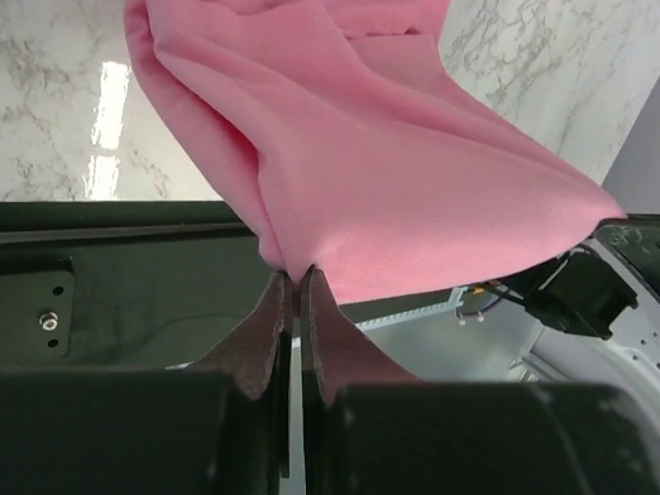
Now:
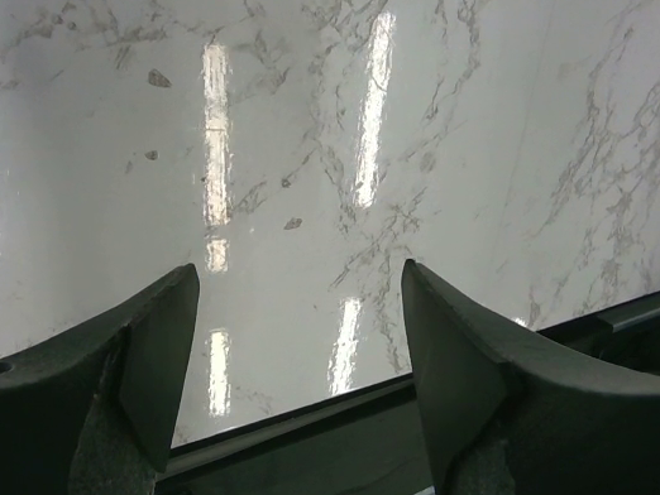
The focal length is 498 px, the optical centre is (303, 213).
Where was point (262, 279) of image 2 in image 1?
hidden
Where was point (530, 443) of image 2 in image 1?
on the gripper
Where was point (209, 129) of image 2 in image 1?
out of view
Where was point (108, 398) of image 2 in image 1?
on the gripper
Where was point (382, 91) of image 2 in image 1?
out of view
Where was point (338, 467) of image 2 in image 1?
[220, 282]
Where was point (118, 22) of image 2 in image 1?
out of view
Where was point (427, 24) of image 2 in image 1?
out of view
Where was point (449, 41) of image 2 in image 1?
out of view
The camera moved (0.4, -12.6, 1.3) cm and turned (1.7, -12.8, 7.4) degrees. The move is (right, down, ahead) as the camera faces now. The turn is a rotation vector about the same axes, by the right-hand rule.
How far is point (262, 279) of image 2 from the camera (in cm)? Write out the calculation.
In image 1: hidden, so can't triangulate
Estimated depth ~ 27.8 cm
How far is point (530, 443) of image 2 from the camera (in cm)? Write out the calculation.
In image 1: it moves with the camera, so can't triangulate
Estimated depth ~ 6.5 cm
